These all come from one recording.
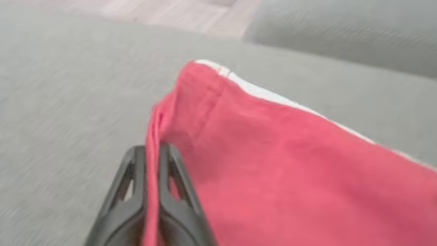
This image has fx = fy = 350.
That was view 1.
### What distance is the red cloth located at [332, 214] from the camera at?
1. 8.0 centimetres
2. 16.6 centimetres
2.

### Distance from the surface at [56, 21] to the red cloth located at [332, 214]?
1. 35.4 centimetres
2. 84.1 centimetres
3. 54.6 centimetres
1.

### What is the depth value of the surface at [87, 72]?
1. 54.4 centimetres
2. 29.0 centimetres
2.

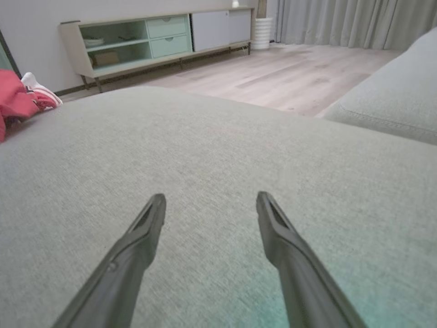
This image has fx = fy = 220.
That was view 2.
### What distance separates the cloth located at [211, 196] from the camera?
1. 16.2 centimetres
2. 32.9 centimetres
1.

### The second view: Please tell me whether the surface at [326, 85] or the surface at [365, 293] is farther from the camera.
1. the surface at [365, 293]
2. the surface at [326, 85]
2.

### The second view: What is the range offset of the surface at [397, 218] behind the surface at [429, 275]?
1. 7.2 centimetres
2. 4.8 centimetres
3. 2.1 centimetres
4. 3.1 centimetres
4.

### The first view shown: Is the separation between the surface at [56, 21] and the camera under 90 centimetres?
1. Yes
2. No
1.

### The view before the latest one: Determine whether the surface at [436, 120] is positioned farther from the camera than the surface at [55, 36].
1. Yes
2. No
2.

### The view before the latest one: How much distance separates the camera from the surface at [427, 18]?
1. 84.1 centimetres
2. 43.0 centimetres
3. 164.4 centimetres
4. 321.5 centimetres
2.

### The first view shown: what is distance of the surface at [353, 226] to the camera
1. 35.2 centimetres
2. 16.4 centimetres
2.

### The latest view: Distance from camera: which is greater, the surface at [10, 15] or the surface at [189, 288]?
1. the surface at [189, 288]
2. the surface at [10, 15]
2.

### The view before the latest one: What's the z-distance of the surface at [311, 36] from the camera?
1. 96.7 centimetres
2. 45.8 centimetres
2.

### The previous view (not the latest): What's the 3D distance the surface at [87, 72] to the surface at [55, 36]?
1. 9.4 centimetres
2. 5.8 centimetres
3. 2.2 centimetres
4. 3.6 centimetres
1.

